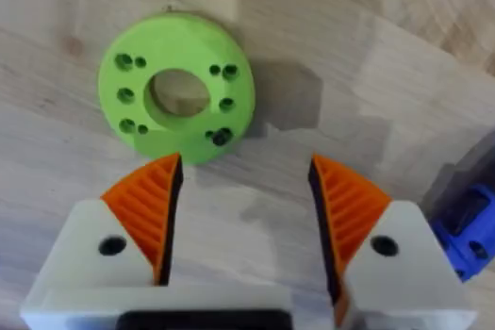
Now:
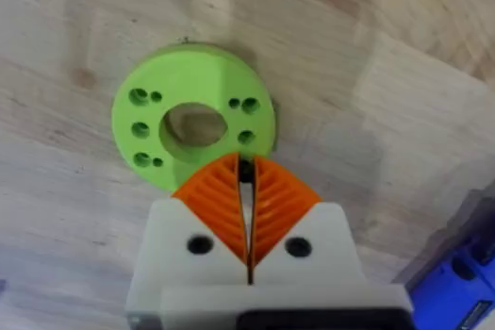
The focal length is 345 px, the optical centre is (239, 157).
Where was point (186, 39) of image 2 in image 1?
[169, 8]
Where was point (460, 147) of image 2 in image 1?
[433, 120]
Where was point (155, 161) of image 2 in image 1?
[140, 128]
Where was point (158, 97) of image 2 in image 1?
[143, 63]
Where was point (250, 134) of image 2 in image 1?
[231, 102]
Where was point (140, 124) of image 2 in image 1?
[125, 90]
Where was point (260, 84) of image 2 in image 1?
[240, 52]
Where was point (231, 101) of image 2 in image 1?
[212, 68]
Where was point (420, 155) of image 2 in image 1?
[396, 127]
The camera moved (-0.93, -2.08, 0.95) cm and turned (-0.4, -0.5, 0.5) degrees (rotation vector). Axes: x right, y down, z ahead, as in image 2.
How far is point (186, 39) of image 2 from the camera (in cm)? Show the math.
In image 1: (169, 8)
Lens distortion: small
Corrected for the turn = (169, 8) rotated by (0.4, 0.5, -0.5) degrees = (171, 6)
Disparity in y = 6 - 39 = -33 px
Pixels from centre = 6 - 157 = -151 px
Depth = (focal length * move down - pixels from centre * move ahead) / disparity = (345 * (-2.08) - (-151) * 0.95) / (-33) = (-717.6 - (-143.45)) / (-33) = -574.15 / (-33) = 17.4 cm
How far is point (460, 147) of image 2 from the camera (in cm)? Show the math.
In image 1: (433, 120)
Lens distortion: small
Corrected for the turn = (433, 120) rotated by (0.4, 0.5, -0.5) degrees = (437, 116)
Disparity in y = 116 - 147 = -31 px
Pixels from centre = 116 - 157 = -41 px
Depth = (focal length * move down - pixels from centre * move ahead) / disparity = (345 * (-2.08) - (-41) * 0.95) / (-31) = (-717.6 - (-38.95)) / (-31) = -678.65 / (-31) = 21.9 cm
